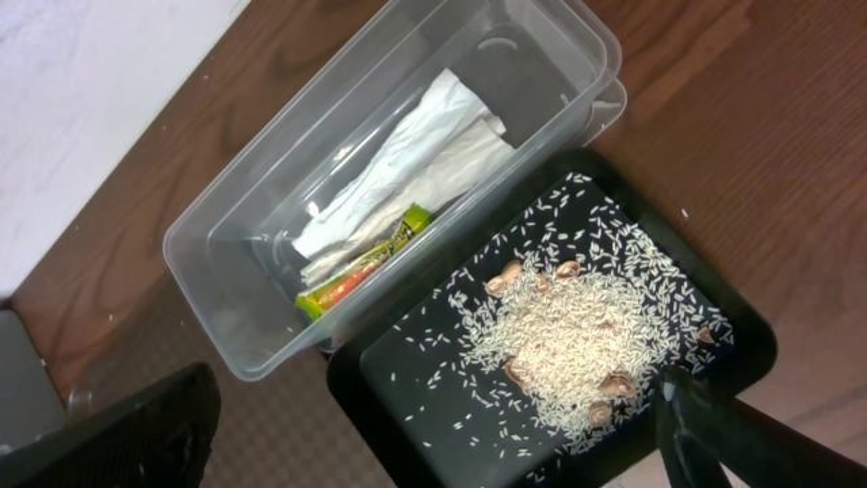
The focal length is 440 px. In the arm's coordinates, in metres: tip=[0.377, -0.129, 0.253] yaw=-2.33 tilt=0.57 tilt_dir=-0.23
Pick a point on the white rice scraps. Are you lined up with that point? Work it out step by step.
White rice scraps: at (569, 332)
Spot straight below the gripper: (534, 306)
Error right in the picture: about 0.026 m
Error up in the picture: about -0.018 m
Picture right, in the arm's axes = (cos(yaw), sin(yaw)) = (cos(-2.33), sin(-2.33)) = (-0.688, -0.725)
Picture up, in the arm's axes = (-sin(yaw), cos(yaw)) = (0.725, -0.688)
Move = error right * picture right + error up * picture up = 0.026 * (-0.688, -0.725) + (-0.018) * (0.725, -0.688) = (-0.031, -0.006) m
Goal = tip + move = (0.377, -0.129) + (-0.031, -0.006) = (0.346, -0.135) m
Length of the move = sqrt((-0.031)^2 + (-0.006)^2) = 0.032 m
Lined up (within 0.02 m)? 0.032 >= 0.02, so no
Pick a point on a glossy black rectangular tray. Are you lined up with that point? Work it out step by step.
Glossy black rectangular tray: at (407, 434)
Spot straight below the gripper: (534, 306)
Error right in the picture: about -0.105 m
Error up in the picture: about -0.109 m
Picture right, in the arm's axes = (cos(yaw), sin(yaw)) = (cos(-2.33), sin(-2.33)) = (-0.688, -0.725)
Picture up, in the arm's axes = (-sin(yaw), cos(yaw)) = (0.725, -0.688)
Move = error right * picture right + error up * picture up = -0.105 * (-0.688, -0.725) + (-0.109) * (0.725, -0.688) = (-0.007, 0.151) m
Goal = tip + move = (0.377, -0.129) + (-0.007, 0.151) = (0.370, 0.022) m
Length of the move = sqrt((-0.007)^2 + 0.151^2) = 0.151 m
Lined up (within 0.02 m)? 0.151 >= 0.02, so no
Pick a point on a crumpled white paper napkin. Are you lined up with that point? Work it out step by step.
Crumpled white paper napkin: at (407, 149)
Spot straight below the gripper: (534, 306)
Error right in the picture: about -0.099 m
Error up in the picture: about 0.126 m
Picture right, in the arm's axes = (cos(yaw), sin(yaw)) = (cos(-2.33), sin(-2.33)) = (-0.688, -0.725)
Picture up, in the arm's axes = (-sin(yaw), cos(yaw)) = (0.725, -0.688)
Move = error right * picture right + error up * picture up = -0.099 * (-0.688, -0.725) + 0.126 * (0.725, -0.688) = (0.159, -0.015) m
Goal = tip + move = (0.377, -0.129) + (0.159, -0.015) = (0.536, -0.144) m
Length of the move = sqrt(0.159^2 + (-0.015)^2) = 0.160 m
Lined up (within 0.02 m)? 0.160 >= 0.02, so no
